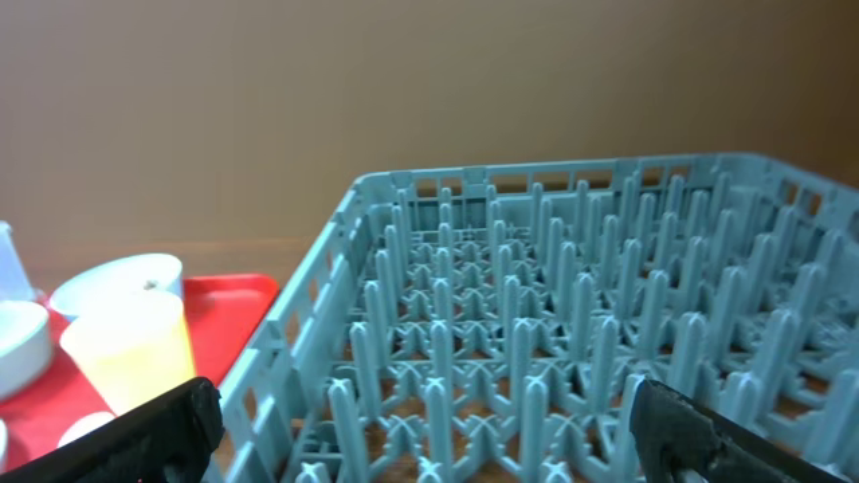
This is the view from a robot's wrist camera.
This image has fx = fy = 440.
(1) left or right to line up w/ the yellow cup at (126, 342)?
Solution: Looks like left.
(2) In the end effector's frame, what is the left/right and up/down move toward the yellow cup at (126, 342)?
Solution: Move 224 mm left and 133 mm down.
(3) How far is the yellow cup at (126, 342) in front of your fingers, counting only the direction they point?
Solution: Around 188 mm forward.
